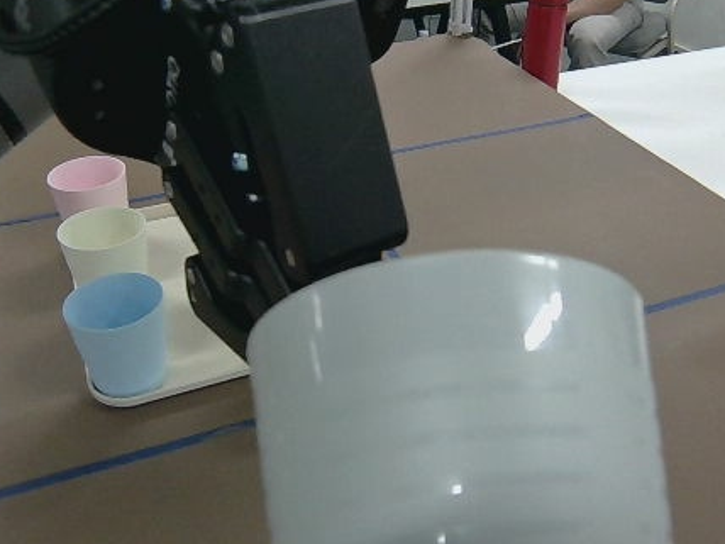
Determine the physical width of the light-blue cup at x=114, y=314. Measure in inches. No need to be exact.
Looks like 3 inches.
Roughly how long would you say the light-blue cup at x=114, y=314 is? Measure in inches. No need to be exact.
It's 4 inches long.
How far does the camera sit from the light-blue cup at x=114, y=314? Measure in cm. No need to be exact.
It's about 65 centimeters away.
